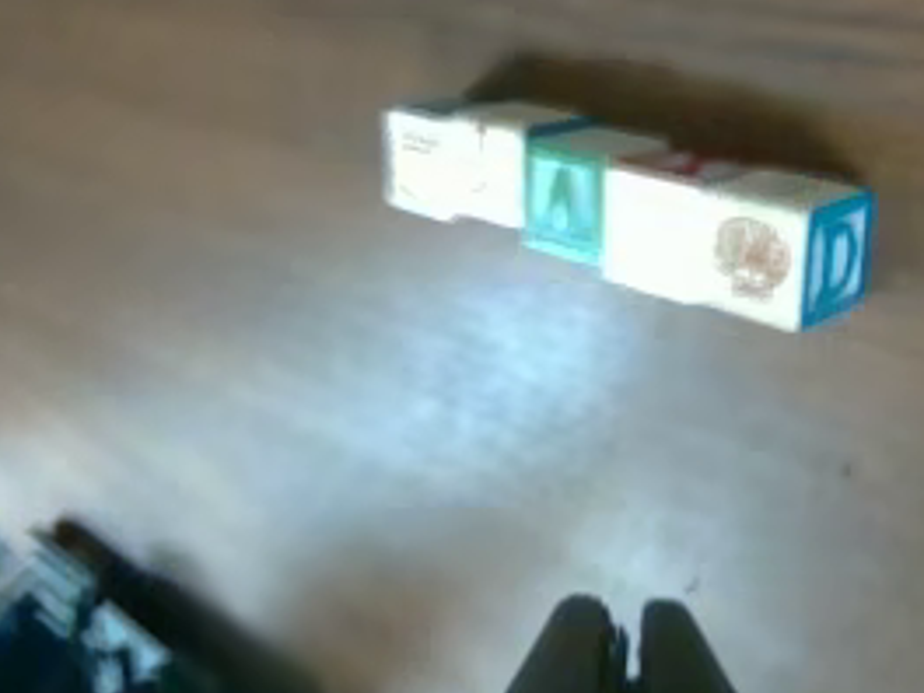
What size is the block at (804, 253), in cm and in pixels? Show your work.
Physical span ≈ 4.1 cm
Edge pixels: (704, 237), (870, 265)
Apparent span = √((870 - 704)² + (265 - 237)²) = 168 px
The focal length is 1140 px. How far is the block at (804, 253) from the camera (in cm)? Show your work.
Distance from the camera = focal length × physical span / apparent span = 1140 × 4.1 / 168 = 27.8 cm
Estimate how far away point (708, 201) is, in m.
0.272
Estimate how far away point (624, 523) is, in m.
0.360
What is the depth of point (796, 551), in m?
0.315
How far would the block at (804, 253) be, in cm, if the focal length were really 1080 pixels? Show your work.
Distance from the camera = focal length × physical span / apparent span = 1080 × 4.1 / 168 = 26.4 cm
